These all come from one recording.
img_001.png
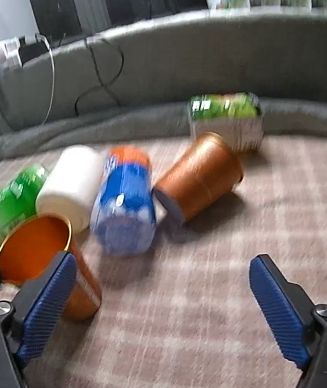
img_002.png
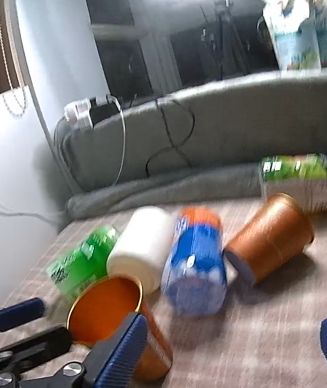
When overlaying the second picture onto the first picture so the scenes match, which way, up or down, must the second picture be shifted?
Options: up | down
up

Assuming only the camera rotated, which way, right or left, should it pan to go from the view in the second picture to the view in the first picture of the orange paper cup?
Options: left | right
right

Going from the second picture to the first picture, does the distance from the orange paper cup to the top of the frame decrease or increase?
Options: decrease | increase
decrease

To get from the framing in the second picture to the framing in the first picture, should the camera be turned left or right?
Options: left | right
right

